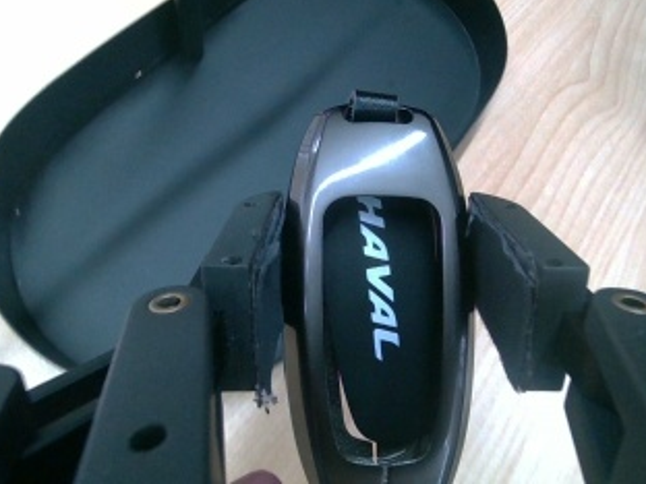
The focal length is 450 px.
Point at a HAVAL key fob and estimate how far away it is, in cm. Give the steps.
Location: (379, 331)
Opposite edges: (284, 286), (460, 286)
Size in the image = 460 - 284 = 176 px
True size ≈ 3.6 cm
Distance = focal length · true size / size in the image = 450 · 3.6 / 176 = 9.2 cm
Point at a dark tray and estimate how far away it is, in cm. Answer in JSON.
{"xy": [160, 133], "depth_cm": 22.1}
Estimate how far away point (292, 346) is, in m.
0.094
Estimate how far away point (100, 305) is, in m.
0.189
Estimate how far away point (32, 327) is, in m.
0.176
